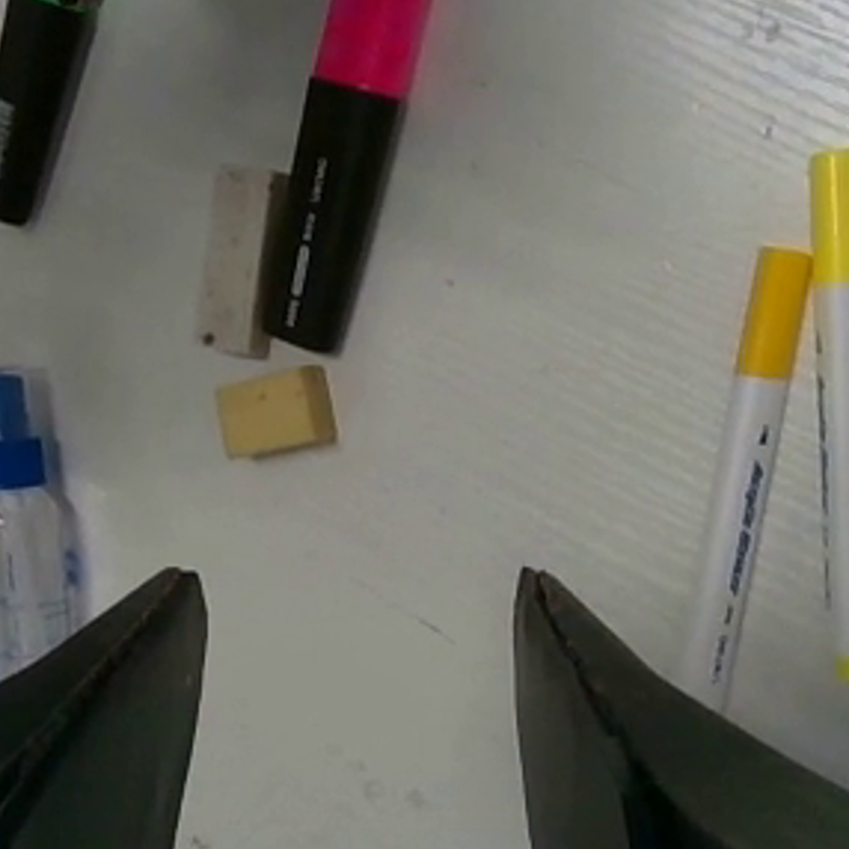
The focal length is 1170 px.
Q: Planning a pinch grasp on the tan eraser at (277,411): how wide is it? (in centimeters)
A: 2.2 cm
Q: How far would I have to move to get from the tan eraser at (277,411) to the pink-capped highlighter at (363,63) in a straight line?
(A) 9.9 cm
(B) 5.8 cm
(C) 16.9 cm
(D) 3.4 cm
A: (A) 9.9 cm
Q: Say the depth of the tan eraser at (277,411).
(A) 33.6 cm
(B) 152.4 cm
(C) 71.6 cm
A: (A) 33.6 cm
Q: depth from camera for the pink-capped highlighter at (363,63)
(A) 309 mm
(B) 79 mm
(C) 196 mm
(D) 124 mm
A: (A) 309 mm
